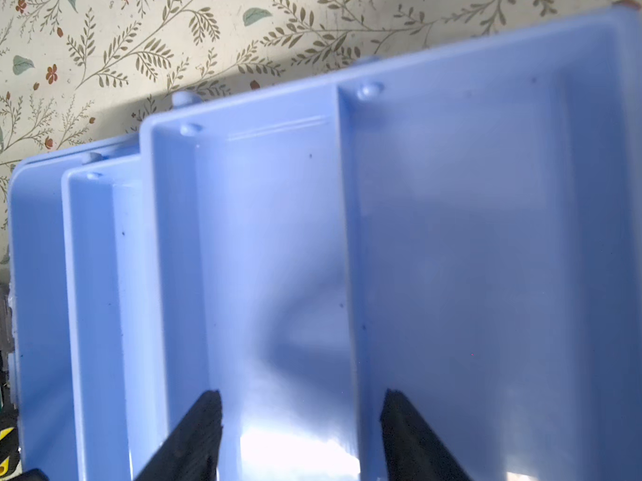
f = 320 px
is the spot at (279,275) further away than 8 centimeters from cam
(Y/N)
Y
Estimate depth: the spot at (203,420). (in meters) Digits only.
0.080
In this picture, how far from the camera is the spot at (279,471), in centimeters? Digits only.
12.2
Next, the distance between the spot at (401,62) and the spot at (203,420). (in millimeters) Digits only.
101
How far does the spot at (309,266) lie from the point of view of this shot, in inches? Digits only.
4.5
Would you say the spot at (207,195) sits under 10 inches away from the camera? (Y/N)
Y
